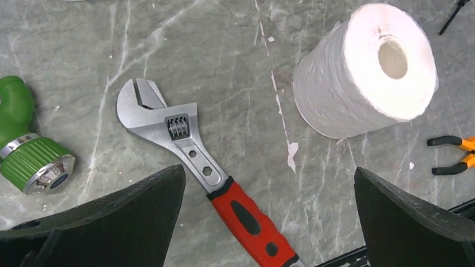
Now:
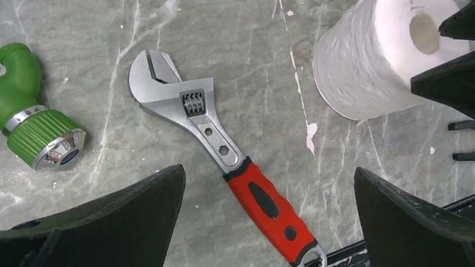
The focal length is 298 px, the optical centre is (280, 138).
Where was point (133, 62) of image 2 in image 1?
[120, 89]
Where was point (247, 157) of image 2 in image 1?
[230, 176]
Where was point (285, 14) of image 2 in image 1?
[266, 40]
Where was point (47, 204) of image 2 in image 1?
hidden
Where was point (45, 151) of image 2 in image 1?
[36, 176]
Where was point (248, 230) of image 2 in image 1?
[231, 247]
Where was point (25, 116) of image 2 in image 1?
[18, 144]
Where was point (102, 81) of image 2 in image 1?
[92, 108]
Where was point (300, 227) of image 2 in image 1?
[282, 243]
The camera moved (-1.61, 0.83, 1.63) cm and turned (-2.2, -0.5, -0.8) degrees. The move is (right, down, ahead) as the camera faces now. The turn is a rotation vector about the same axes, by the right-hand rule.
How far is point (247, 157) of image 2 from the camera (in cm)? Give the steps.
In image 1: (230, 176)
Lens distortion: small
Without the rotation = (230, 176) rotated by (2.2, 0.5, 0.8) degrees = (232, 164)
Parallax in x = 232 − 247 = -15 px
Pixels from centre = 232 − 280 = -48 px
Depth = (focal length × move right − pixels from centre × move ahead) ÷ parallax = (298 × (-1.61) − (-48) × 1.63) ÷ (-15) = (-479.78 − (-78.24)) ÷ (-15) = -401.54 ÷ (-15) = 26.8 cm
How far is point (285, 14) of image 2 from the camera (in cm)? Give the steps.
In image 1: (266, 40)
Lens distortion: small
Without the rotation = (266, 40) rotated by (2.2, 0.5, 0.8) degrees = (270, 27)
Parallax in x = 270 − 285 = -15 px
Pixels from centre = 270 − 280 = -10 px
Depth = (focal length × move right − pixels from centre × move ahead) ÷ parallax = (298 × (-1.61) − (-10) × 1.63) ÷ (-15) = (-479.78 − (-16.3)) ÷ (-15) = -463.48 ÷ (-15) = 30.9 cm
